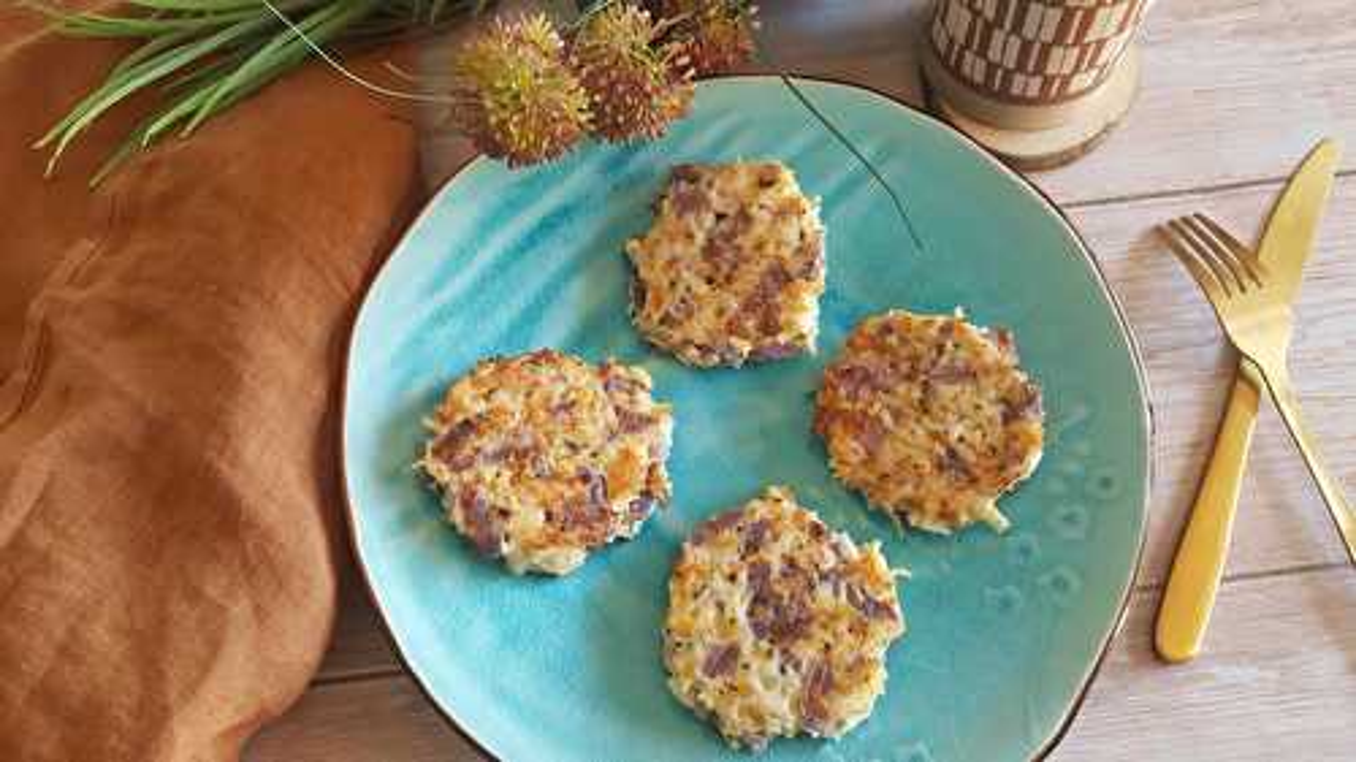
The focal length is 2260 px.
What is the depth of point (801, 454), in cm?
84.9
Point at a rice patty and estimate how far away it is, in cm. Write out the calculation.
Location: (779, 625)
Edges: (749, 503), (804, 730)
Span in pixels = √((804 - 749)² + (730 - 503)²) = 234 px
Real span ≈ 8.3 cm
Distance from the camera = focal length · real span / span in pixels = 2260 · 8.3 / 234 = 80.2 cm
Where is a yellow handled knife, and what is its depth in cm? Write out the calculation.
Location: (1240, 421)
Edges: (1170, 660), (1327, 139)
Span in pixels = √((1327 - 1170)² + (660 - 139)²) = 544 px
Real span ≈ 20.5 cm
Distance from the camera = focal length · real span / span in pixels = 2260 · 20.5 / 544 = 85.2 cm
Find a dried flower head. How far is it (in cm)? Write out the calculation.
Location: (519, 93)
Edges: (492, 25), (549, 158)
Span in pixels = √((549 - 492)² + (158 - 25)²) = 145 px
Real span ≈ 5.1 cm
Distance from the camera = focal length · real span / span in pixels = 2260 · 5.1 / 145 = 79.5 cm
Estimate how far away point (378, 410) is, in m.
0.834
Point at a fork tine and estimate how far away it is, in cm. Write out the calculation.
Location: (1194, 264)
Edges: (1164, 226), (1221, 299)
Span in pixels = √((1221 - 1164)² + (299 - 226)²) = 93 px
Real span ≈ 3.6 cm
Distance from the camera = focal length · real span / span in pixels = 2260 · 3.6 / 93 = 87.5 cm
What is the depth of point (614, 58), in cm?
81.2
